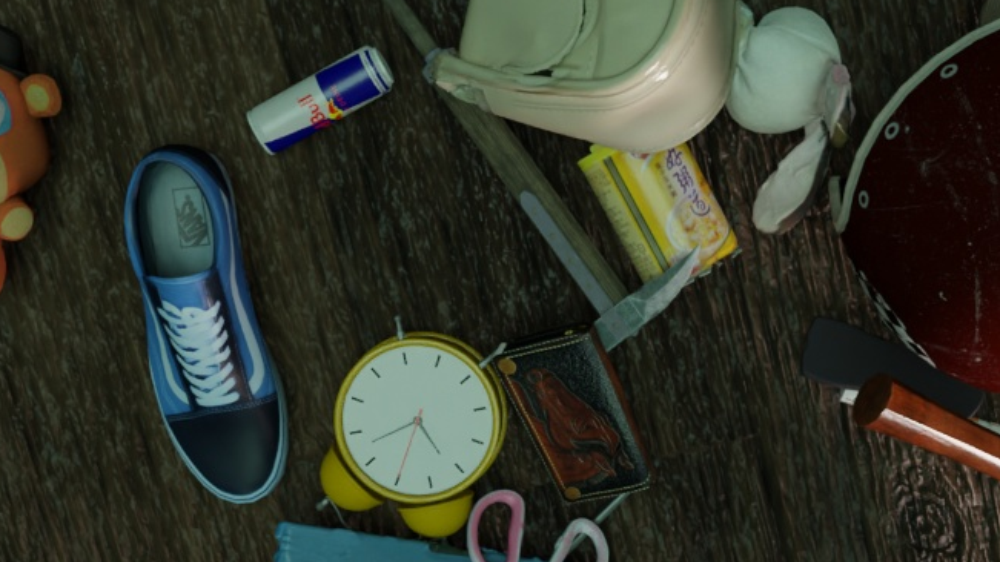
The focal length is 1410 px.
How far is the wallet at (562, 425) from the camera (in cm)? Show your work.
Opposite edges: (539, 337), (610, 497)
Physical size ≈ 11.5 cm
Size in the image = √((610 - 539)² + (497 - 337)²) = 175 px
Distance from the camera = focal length × physical size / size in the image = 1410 × 11.5 / 175 = 92.7 cm
